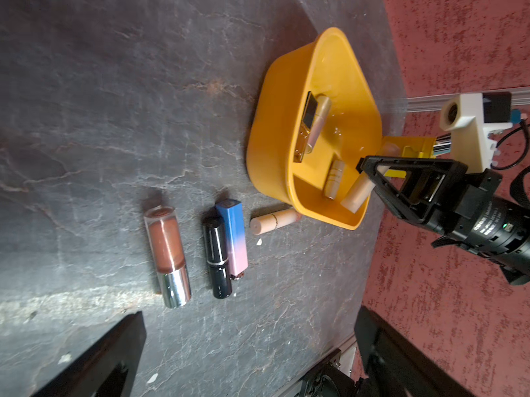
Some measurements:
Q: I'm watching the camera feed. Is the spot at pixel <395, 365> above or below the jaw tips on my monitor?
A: below
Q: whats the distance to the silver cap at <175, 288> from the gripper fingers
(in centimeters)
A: 10.0 centimeters
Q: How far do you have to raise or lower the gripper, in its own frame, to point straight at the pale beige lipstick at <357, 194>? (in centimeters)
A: 4.2 centimeters down
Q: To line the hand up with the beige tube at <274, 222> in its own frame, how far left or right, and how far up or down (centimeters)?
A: 2.8 centimeters to the right, 5.6 centimeters down
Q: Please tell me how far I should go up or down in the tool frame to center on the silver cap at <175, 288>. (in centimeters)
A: 5.1 centimeters down
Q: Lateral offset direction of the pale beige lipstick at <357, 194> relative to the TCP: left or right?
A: right
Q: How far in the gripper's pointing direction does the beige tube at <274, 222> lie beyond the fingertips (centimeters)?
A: 15.9 centimeters
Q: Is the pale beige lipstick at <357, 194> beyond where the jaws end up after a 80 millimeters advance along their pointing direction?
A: yep
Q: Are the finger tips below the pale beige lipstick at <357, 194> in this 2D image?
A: yep
